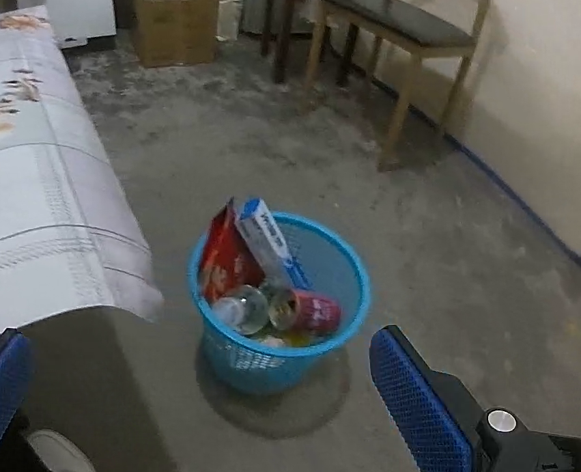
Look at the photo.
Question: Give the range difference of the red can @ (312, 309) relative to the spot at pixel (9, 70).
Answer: 247mm

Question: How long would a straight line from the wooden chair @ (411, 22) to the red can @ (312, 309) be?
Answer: 819mm

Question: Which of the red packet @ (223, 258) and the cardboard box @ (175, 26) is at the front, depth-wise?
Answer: The red packet

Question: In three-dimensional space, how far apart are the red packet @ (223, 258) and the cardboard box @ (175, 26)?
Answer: 1081mm

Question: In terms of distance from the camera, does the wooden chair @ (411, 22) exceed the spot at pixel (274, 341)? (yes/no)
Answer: Yes

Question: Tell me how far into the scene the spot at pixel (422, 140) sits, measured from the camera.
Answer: 1339mm

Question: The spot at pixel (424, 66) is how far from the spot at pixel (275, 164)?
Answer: 720mm

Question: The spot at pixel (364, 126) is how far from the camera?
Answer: 1315mm

